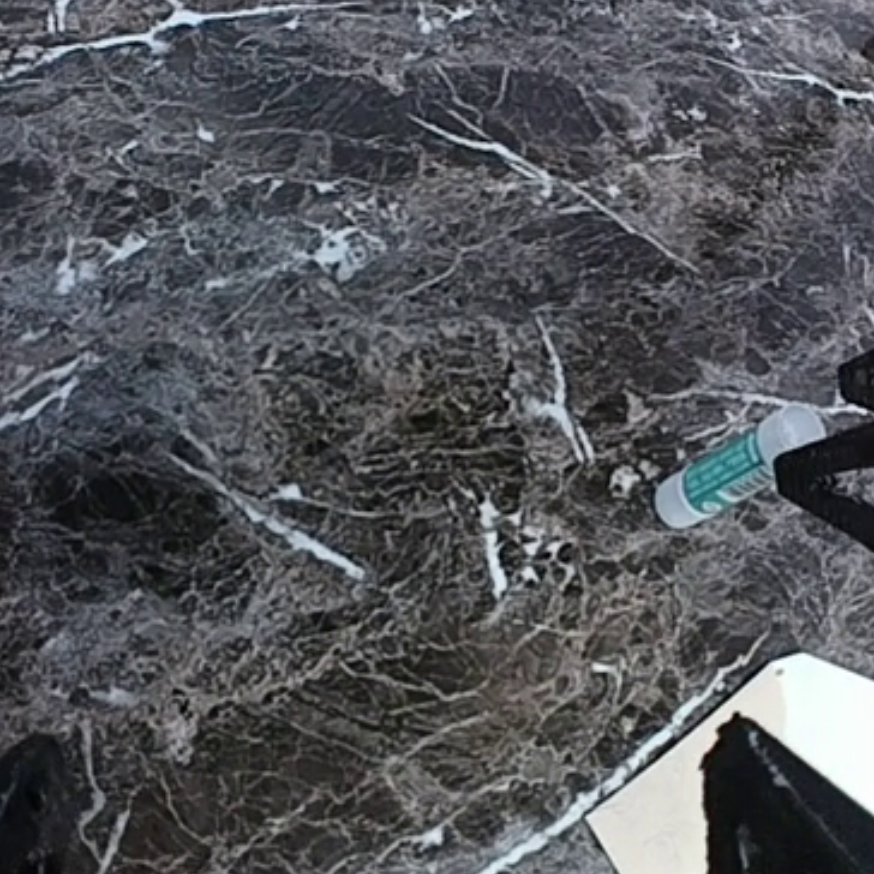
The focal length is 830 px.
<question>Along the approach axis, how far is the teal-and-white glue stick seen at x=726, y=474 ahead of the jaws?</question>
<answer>approx. 18.7cm</answer>
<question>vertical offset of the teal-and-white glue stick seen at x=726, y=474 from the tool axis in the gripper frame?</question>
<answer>down: 7.8cm</answer>
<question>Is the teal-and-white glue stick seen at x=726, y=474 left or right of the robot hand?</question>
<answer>right</answer>
